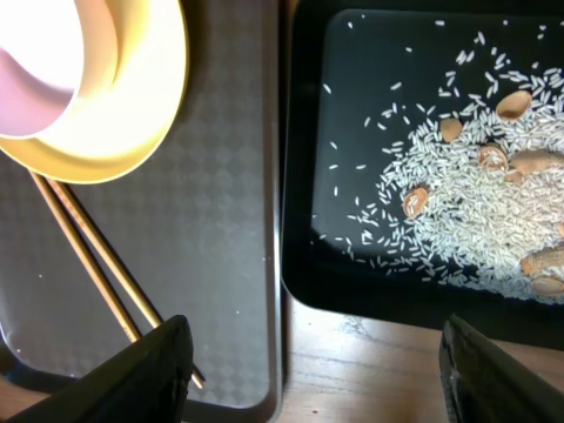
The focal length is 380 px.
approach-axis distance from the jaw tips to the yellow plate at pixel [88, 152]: 0.20 metres
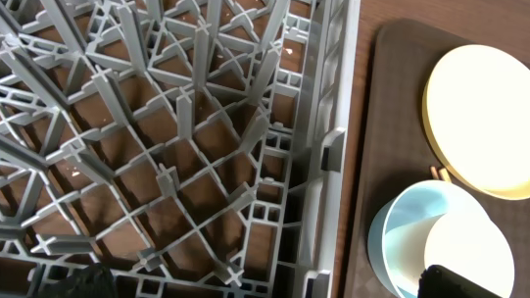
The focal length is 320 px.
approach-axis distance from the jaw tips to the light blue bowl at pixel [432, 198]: 0.19 metres
